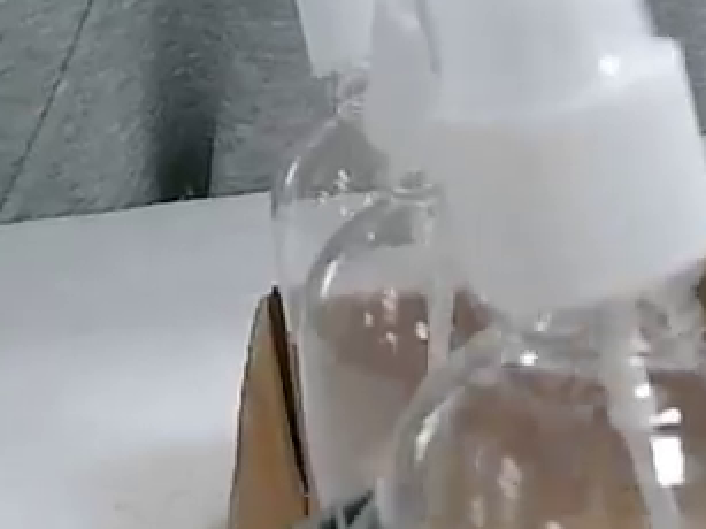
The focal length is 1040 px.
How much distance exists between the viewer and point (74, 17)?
45.7 centimetres

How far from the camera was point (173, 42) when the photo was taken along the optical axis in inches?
18.38

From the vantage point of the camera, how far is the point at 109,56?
466 millimetres

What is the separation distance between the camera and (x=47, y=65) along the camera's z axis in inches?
18.28

